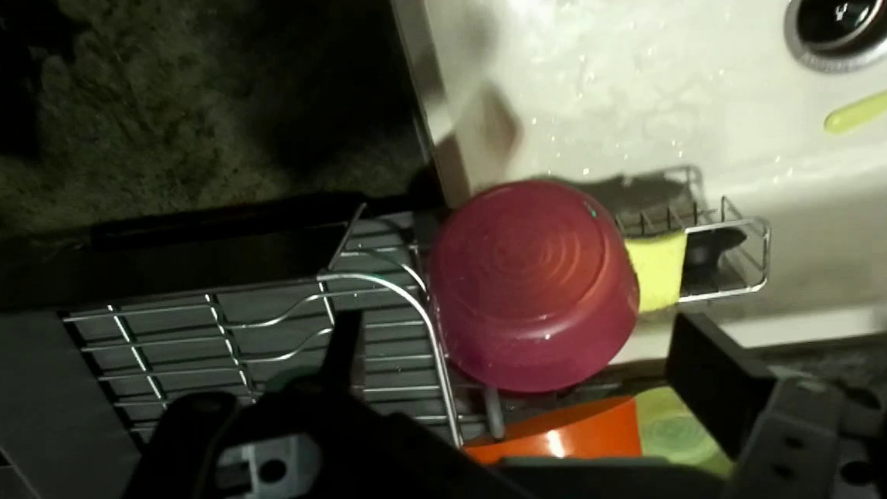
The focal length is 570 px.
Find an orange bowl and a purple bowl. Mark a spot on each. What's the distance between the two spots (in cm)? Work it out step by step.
Orange bowl: pixel (573, 437), depth ≈ 34.7 cm
Purple bowl: pixel (535, 286), depth ≈ 27.0 cm
Offset in the image plane ≈ 10.3 cm
Depth offset = 34.7 - 27.0 = 7.7 cm
Distance = √(offset in the image plane² + depth offset²) = √(10.3² + 7.7²) = 12.9 cm
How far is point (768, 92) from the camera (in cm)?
54.0
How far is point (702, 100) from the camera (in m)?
0.55
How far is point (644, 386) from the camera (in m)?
0.47
